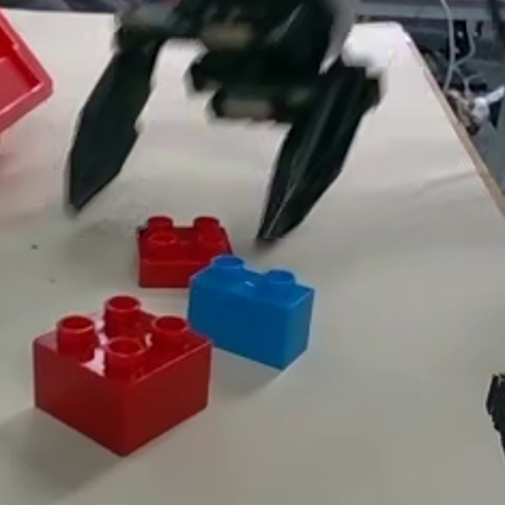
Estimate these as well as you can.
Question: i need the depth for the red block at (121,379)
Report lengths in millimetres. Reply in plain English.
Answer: The red block at (121,379) lies at roughly 199mm from the camera.

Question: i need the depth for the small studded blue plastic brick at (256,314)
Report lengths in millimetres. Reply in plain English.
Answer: The small studded blue plastic brick at (256,314) lies at roughly 240mm from the camera.

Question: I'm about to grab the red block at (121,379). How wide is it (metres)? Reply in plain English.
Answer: Width-wise, the red block at (121,379) comes in at 0.041m.

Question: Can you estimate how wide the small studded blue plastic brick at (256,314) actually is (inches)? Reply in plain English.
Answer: The true width of the small studded blue plastic brick at (256,314) is 0.9in.

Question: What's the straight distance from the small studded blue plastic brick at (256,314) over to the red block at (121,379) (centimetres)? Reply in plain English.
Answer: Measured in 3D, the distance from the small studded blue plastic brick at (256,314) to the red block at (121,379) is 5.8cm.

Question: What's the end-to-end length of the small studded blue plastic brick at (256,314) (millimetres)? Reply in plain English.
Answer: The longest side of the small studded blue plastic brick at (256,314) is approximately 36mm.

